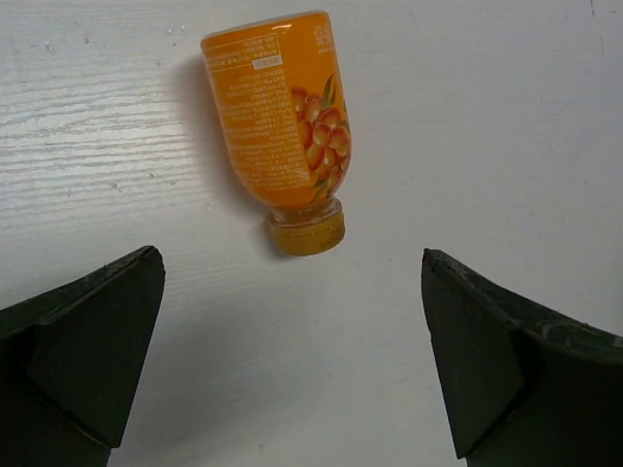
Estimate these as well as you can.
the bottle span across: 6.0 cm
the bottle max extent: 11.6 cm
